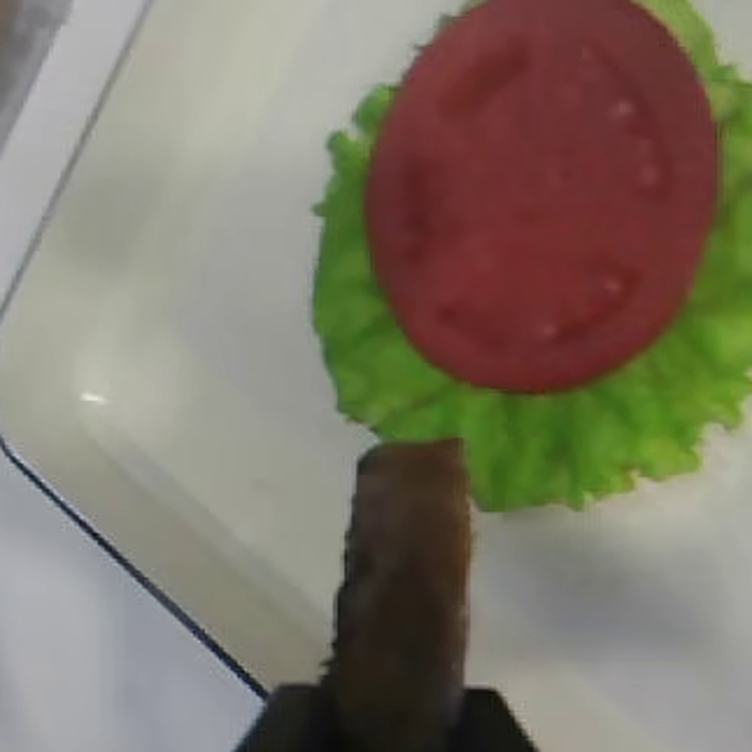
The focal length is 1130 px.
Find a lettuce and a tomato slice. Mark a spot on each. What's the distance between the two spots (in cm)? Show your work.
Lettuce: pixel (573, 445), depth ≈ 24.9 cm
Tomato slice: pixel (543, 171), depth ≈ 24.1 cm
Gap in the image plane ≈ 5.8 cm
Depth gap = 24.9 − 24.1 = 0.8 cm
Total distance = √(gap in the image plane² + depth gap²) = √(5.8² + 0.8²) = 5.9 cm
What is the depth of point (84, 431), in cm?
33.4
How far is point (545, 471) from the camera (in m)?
0.25
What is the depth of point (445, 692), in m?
0.11
